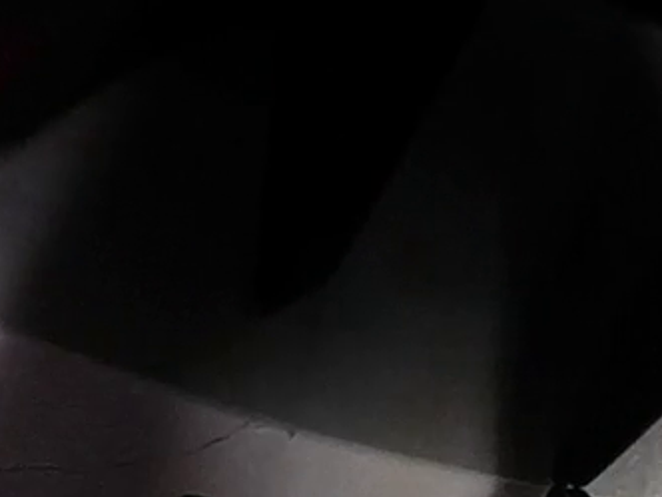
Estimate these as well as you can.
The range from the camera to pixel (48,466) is 11.1 cm.
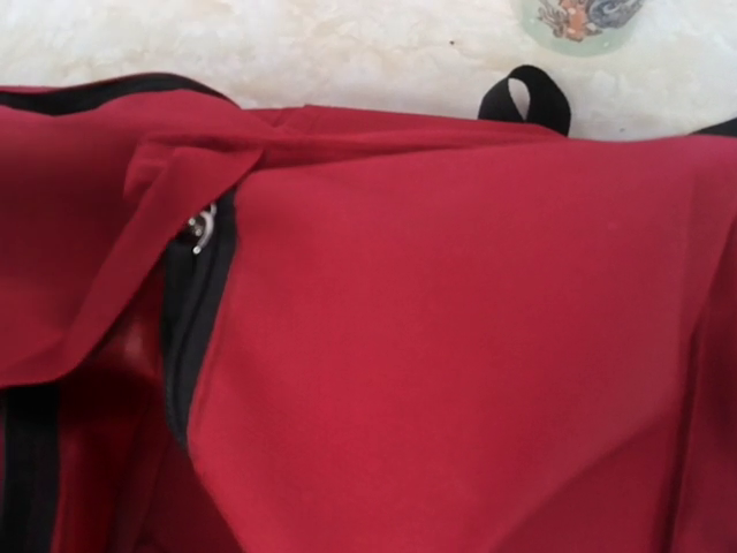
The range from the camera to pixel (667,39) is 31.7 cm.
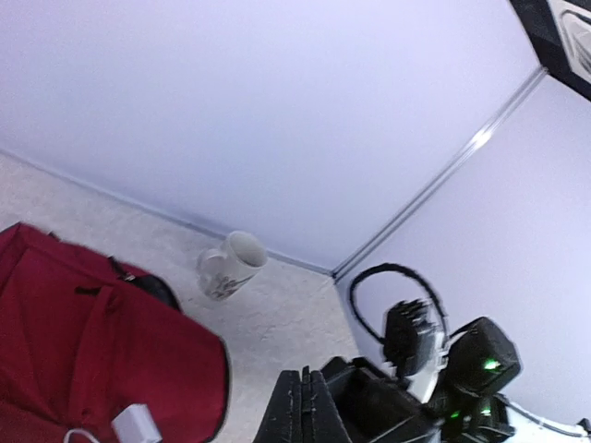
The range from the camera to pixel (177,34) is 49.5 cm.
